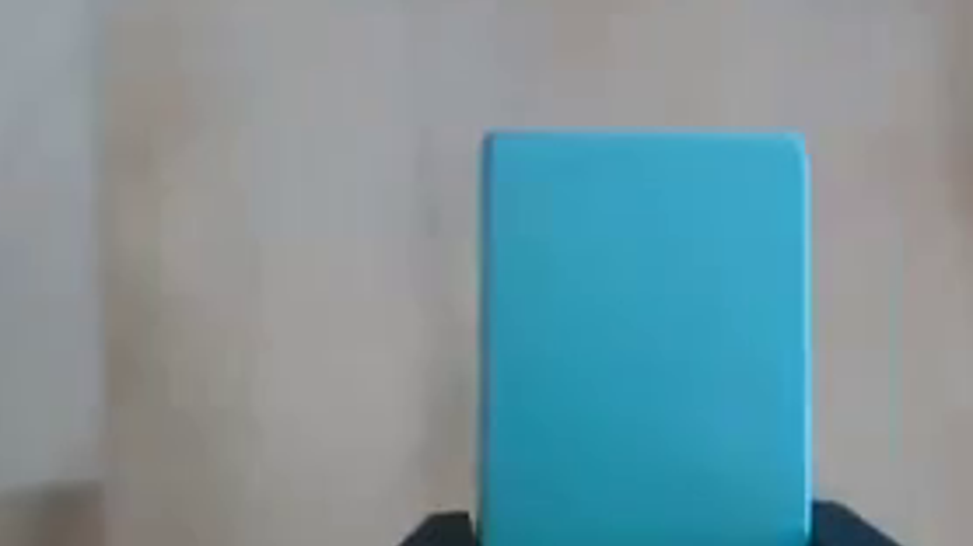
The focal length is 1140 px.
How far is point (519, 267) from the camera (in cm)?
9.5
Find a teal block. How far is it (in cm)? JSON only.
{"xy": [642, 222], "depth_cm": 9.6}
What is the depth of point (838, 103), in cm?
15.7
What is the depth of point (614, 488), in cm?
9.4
